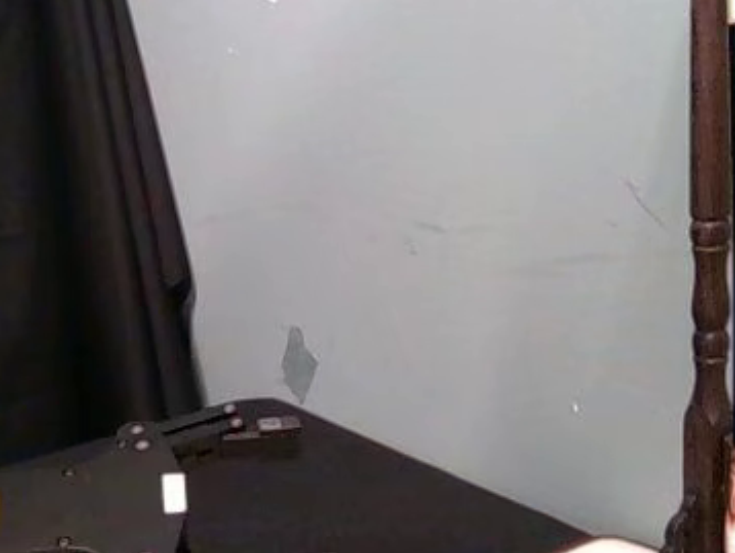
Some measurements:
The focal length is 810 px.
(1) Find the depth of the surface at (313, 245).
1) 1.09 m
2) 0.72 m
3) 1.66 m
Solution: 2) 0.72 m
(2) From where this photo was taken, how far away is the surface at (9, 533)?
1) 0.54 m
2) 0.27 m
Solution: 2) 0.27 m
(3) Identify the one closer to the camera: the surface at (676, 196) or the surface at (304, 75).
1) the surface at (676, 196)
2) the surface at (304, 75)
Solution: 1) the surface at (676, 196)
